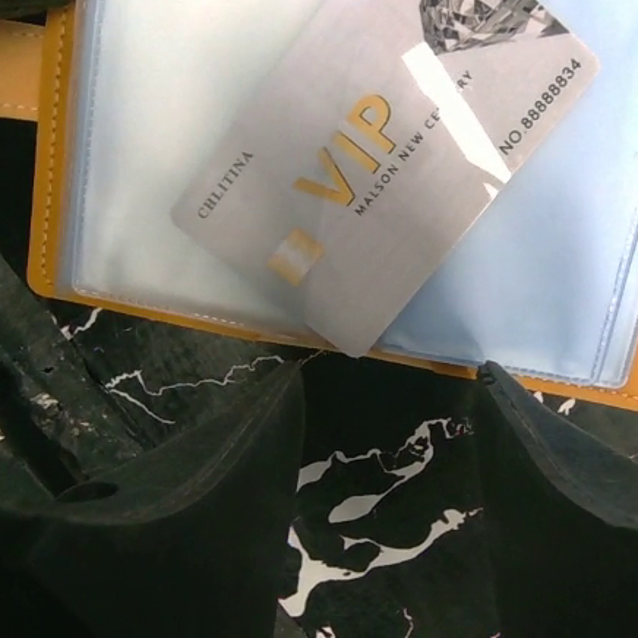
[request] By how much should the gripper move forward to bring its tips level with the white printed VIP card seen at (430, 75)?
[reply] Around 3.9 cm.
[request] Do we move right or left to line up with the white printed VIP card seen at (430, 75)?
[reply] Right.
